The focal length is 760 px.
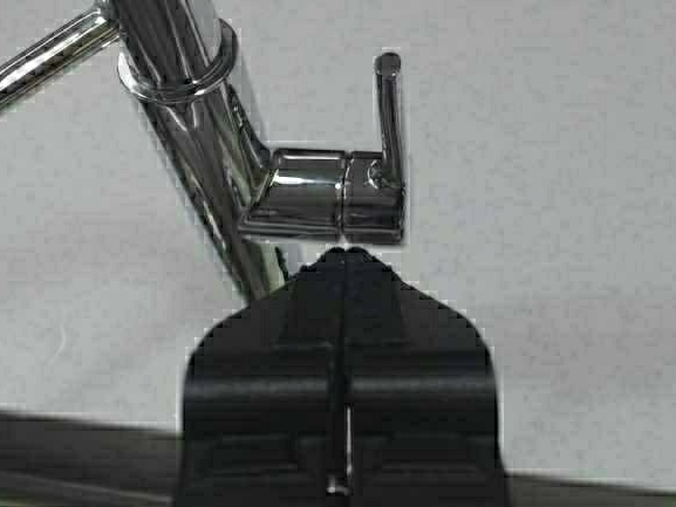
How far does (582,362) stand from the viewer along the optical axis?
0.238 meters

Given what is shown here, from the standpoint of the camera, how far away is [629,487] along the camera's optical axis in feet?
0.726

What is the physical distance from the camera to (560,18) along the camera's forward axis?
0.999 feet

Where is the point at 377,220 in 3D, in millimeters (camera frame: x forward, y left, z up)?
(157, -8, 7)

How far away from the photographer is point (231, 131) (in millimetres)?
143

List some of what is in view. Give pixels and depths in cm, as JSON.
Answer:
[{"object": "chrome tap lever", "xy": [374, 185], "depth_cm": 15.6}]

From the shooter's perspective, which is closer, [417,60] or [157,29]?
[157,29]

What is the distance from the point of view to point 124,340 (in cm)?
26.5

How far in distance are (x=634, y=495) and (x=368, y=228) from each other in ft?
0.433

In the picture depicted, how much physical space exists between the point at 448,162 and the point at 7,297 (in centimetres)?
16.9

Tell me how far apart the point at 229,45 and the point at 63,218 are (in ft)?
0.596

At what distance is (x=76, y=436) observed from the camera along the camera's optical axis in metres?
0.262

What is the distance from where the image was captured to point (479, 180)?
0.274 meters

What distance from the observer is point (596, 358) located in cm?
23.8

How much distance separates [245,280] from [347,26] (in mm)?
170

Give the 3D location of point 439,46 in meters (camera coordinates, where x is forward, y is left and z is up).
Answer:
(0.306, -0.042, 0.086)

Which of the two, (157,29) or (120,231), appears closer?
(157,29)

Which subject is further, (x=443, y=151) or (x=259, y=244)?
(x=443, y=151)
